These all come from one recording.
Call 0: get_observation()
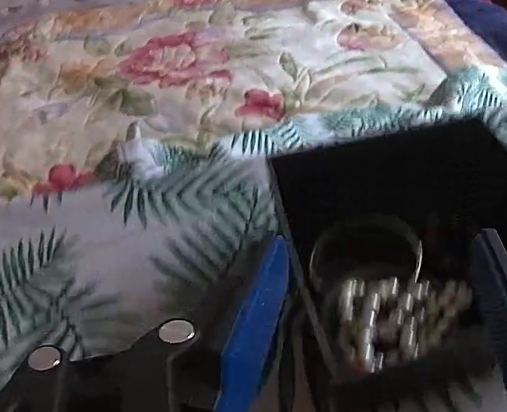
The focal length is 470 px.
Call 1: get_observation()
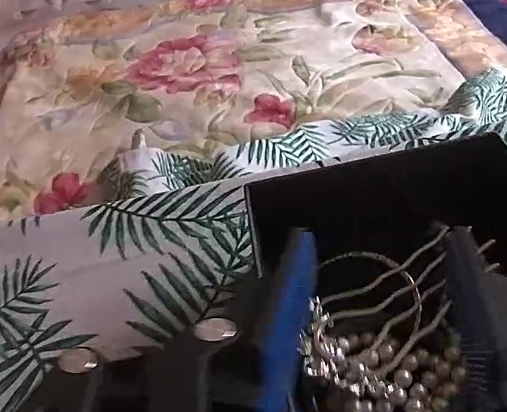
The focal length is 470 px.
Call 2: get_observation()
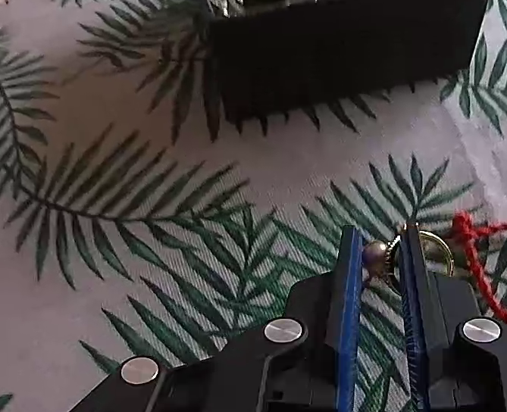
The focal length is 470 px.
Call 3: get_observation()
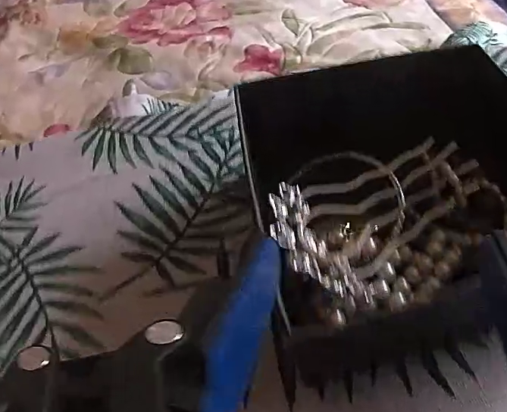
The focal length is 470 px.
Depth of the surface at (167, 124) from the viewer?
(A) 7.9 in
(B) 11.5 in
B
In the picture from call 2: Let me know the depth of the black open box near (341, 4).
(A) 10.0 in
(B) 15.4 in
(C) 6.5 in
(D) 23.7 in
C
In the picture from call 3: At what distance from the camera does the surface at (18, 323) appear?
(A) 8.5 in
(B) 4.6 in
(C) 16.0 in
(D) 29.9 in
A
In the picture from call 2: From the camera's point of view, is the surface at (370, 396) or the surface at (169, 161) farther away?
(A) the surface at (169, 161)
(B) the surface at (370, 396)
A
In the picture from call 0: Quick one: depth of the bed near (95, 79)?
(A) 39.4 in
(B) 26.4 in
A
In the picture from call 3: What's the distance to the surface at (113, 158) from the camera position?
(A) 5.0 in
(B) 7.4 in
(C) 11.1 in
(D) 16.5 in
C
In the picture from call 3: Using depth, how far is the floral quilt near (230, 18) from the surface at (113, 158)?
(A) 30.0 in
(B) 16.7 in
A
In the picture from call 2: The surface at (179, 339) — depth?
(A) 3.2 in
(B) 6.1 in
B
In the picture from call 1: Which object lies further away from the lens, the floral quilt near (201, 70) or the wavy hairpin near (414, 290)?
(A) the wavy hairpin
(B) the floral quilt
B
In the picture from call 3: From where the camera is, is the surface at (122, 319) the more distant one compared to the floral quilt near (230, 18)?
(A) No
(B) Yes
A
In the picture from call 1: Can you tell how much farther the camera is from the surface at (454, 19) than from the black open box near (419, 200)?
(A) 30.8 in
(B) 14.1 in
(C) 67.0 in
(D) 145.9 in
A
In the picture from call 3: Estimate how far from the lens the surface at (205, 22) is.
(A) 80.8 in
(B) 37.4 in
B
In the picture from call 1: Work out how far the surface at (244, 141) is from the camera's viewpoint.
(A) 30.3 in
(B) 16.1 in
A
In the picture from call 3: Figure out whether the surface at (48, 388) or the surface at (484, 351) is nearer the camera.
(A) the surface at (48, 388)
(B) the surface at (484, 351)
A
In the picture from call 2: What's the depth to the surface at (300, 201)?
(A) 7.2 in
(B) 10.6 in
A
